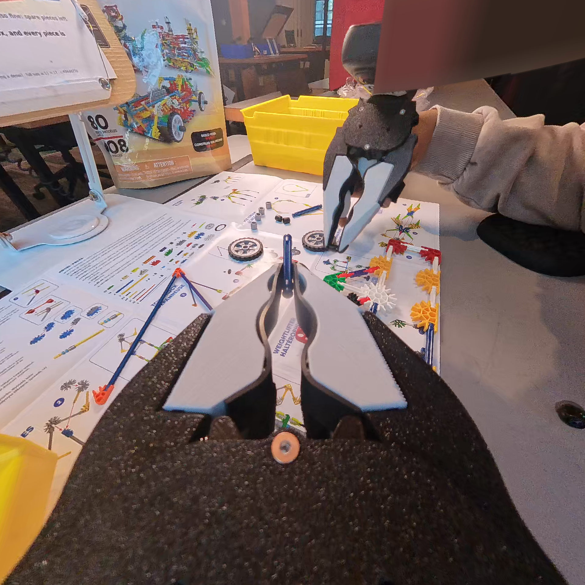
Determine whether point <373, 508> is positioned farther from the camera than point <399, 269>. Answer yes or no.

no

From this vantage point, how far off is point <27, 434>?

6.8 inches

depth of point <459, 395>

7.5 inches

What's the z-distance of point <50, 381> from the camera?

7.9 inches

I'm checking: point <103, 159> further than 39 inches from the camera? Answer yes or no.

yes

From where this photo was taken, how far away is point <515, 223>?

13.9 inches

Estimate the distance that separates point <515, 223> and point <103, 159>.

116.4 inches

